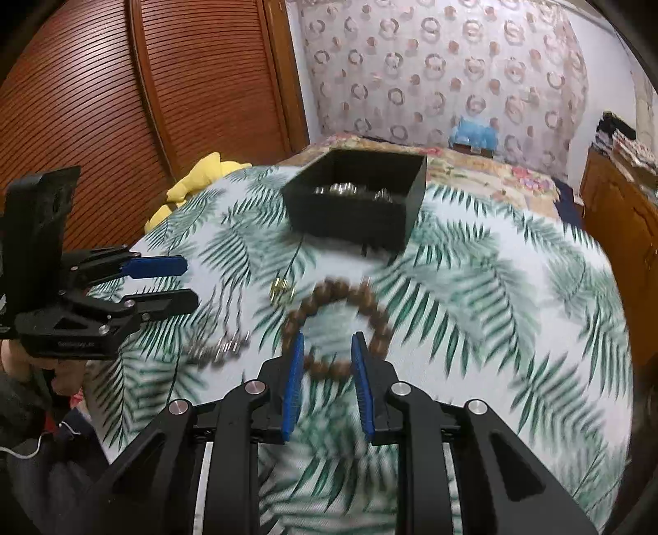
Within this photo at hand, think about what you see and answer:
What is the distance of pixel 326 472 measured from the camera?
0.117 m

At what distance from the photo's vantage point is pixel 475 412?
0.202 ft

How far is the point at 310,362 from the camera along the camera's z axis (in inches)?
6.43

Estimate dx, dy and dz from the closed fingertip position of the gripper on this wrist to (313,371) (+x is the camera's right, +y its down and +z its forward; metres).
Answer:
(-0.011, 0.025, 0.030)

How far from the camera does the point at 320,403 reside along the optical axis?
15.0 cm

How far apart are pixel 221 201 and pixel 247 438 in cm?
40.7

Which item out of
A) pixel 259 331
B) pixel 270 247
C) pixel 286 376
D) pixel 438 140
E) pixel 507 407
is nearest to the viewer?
pixel 286 376

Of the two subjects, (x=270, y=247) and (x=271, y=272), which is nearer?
(x=271, y=272)

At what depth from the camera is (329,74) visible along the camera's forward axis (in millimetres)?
1679

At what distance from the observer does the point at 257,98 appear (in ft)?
3.327

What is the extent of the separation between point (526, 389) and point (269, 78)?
4.963 feet

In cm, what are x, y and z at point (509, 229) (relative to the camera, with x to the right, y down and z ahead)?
(21.2, -5.6, 23.6)

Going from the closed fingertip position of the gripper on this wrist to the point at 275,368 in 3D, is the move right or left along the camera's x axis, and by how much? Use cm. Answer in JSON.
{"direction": "left", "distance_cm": 2.2}

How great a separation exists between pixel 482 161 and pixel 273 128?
113.0cm

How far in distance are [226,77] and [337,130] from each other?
4.784 feet

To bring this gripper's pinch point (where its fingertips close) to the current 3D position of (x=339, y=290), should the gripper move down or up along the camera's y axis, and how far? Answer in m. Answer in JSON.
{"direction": "up", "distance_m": 0.027}

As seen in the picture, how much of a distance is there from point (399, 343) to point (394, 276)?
0.066 m

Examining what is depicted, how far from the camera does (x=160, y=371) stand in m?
0.177

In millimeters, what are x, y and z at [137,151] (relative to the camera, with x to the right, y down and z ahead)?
(-715, -477, 664)

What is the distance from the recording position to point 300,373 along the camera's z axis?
0.101 m

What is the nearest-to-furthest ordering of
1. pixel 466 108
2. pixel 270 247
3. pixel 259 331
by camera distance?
pixel 259 331
pixel 270 247
pixel 466 108

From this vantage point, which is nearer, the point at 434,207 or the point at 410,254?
the point at 410,254

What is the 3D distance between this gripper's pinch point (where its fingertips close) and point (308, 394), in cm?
5.0

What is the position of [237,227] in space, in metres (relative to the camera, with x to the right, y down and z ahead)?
(-0.120, -0.067, 0.316)

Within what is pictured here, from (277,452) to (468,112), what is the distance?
2.156 metres

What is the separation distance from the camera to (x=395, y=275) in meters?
0.216
